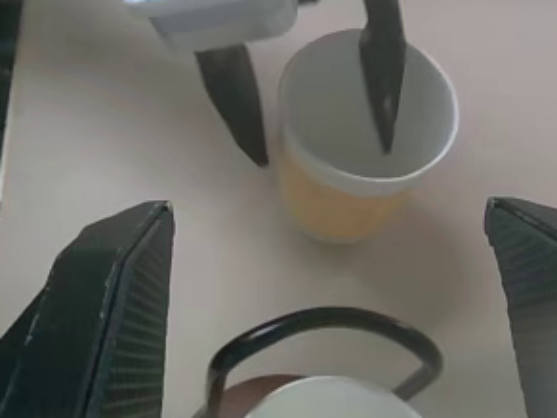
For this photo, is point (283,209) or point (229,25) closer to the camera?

point (229,25)

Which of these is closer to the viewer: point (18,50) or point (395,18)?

point (395,18)

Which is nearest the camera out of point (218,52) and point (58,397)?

point (58,397)

